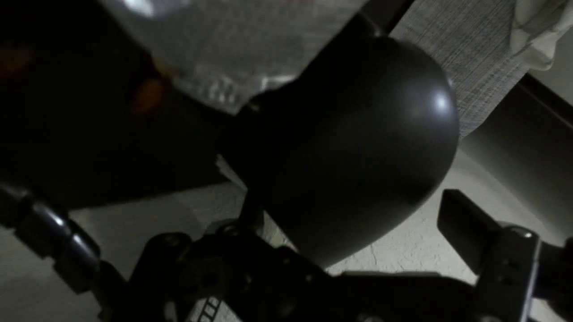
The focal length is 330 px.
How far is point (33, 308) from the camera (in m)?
0.153
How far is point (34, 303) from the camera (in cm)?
15.5
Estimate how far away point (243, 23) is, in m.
0.064
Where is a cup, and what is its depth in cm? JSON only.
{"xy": [358, 134], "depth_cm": 12.7}
